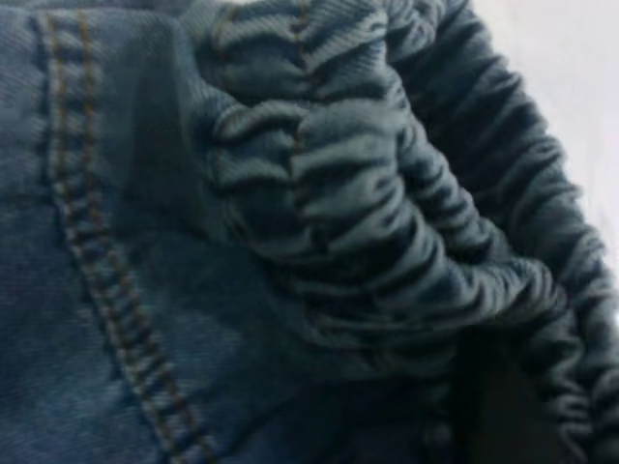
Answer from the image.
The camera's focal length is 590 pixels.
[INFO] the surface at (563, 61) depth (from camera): 16 inches
